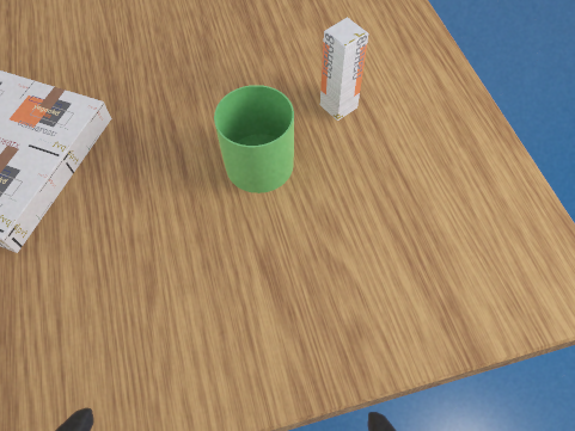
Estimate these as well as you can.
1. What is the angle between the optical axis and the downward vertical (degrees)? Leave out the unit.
29
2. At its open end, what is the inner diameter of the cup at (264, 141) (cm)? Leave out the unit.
5.5
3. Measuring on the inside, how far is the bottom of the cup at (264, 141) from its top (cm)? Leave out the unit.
5.6
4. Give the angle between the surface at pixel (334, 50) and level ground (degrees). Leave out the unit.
90
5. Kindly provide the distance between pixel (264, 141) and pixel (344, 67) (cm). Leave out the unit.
8.8
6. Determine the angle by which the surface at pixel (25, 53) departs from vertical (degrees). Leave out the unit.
90
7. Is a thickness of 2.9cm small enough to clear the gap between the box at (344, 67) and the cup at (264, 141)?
Yes.
